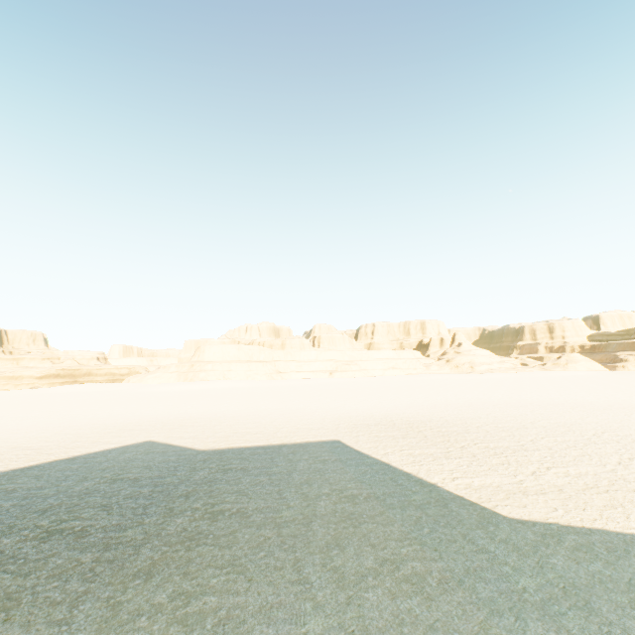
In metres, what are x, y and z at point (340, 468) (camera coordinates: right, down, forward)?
(0.86, 5.59, 11.73)

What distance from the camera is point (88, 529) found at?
7734 mm

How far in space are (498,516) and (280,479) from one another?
6.46 m

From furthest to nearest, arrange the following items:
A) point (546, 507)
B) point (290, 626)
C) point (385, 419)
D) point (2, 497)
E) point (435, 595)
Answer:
point (385, 419)
point (2, 497)
point (546, 507)
point (435, 595)
point (290, 626)

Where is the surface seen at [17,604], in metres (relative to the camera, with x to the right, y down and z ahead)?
(-4.98, 4.77, 5.27)

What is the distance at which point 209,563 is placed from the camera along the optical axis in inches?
246

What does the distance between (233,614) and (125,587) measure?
7.22ft

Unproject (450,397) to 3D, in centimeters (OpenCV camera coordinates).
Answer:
(1447, 866, 3444)

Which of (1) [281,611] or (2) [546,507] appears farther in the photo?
(2) [546,507]

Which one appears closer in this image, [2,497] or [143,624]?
[143,624]

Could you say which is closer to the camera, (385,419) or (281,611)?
(281,611)

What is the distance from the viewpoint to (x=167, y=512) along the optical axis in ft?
28.0

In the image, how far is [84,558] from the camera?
21.5 ft

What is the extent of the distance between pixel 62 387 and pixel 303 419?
71.8 m

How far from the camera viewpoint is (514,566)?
5906 millimetres

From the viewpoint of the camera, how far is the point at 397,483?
33.2 ft

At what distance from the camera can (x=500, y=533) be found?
7.04 metres

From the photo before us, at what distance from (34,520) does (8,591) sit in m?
3.35

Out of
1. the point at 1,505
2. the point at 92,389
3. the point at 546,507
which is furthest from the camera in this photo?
the point at 92,389

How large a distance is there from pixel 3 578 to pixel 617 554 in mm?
11724

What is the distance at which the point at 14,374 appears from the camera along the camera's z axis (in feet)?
239

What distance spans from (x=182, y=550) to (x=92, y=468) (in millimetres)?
8448

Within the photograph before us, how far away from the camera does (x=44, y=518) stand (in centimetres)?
838
